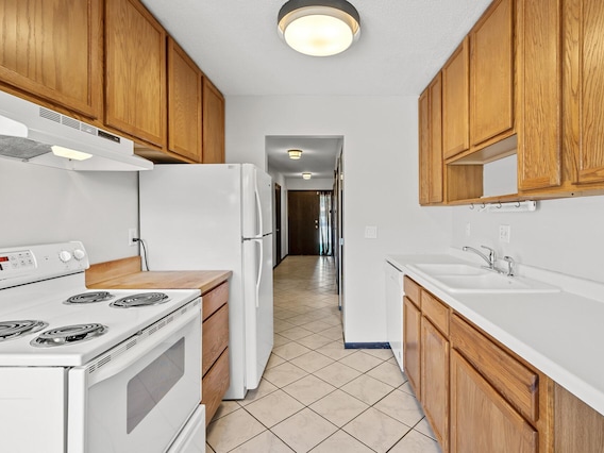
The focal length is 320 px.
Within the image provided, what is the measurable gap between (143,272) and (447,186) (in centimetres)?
224

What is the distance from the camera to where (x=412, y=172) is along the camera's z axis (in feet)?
10.0

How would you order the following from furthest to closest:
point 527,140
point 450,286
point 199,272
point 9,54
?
point 199,272
point 450,286
point 527,140
point 9,54

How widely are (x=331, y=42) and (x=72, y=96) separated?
1306 millimetres

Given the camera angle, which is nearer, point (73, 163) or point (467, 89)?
point (73, 163)

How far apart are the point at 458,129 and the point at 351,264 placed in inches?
57.7

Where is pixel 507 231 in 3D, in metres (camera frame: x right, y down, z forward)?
(1.31, 0.03, 2.08)

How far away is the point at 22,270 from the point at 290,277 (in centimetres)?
551

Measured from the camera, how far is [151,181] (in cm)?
216

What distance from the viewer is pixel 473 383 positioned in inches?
49.5

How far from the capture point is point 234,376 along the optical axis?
7.20 ft

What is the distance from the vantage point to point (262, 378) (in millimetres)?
2488

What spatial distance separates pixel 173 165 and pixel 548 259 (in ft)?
7.42

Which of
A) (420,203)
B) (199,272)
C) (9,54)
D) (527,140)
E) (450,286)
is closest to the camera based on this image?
(9,54)

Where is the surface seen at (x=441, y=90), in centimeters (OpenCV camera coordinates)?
(104, -101, 243)

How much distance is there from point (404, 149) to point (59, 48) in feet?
8.63

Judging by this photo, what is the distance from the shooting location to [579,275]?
1.49 meters

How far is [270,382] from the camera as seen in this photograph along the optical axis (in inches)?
95.7

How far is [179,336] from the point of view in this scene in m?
1.38

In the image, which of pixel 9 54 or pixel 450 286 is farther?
pixel 450 286

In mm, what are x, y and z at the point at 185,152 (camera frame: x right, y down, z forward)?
(-806, -511, 2225)

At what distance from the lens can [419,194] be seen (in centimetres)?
302
